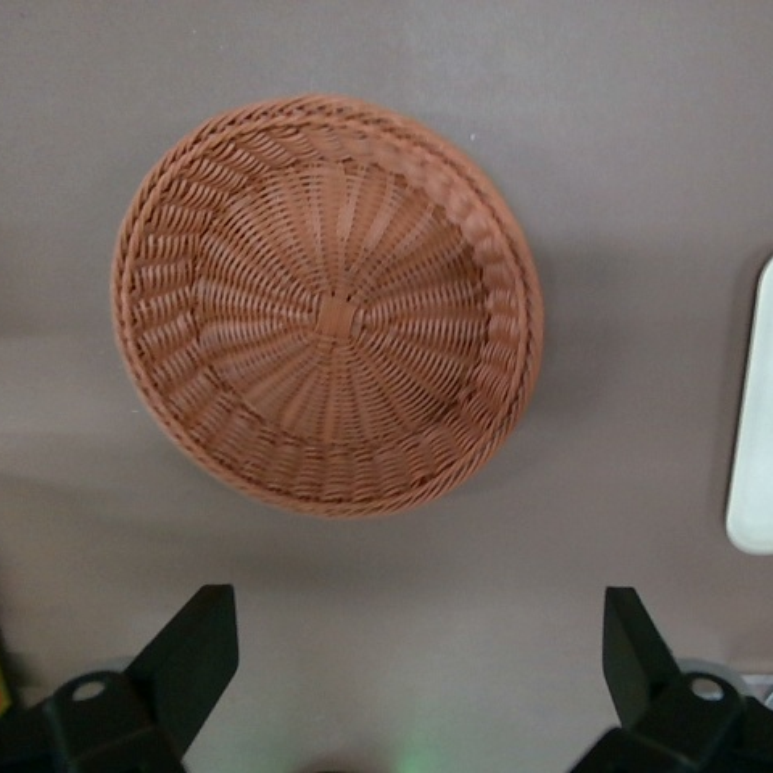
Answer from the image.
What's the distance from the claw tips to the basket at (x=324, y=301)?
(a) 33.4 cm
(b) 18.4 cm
a

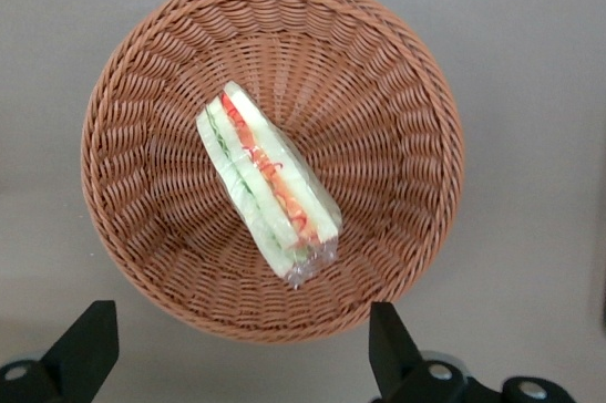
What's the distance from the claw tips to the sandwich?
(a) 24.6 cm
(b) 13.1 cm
b

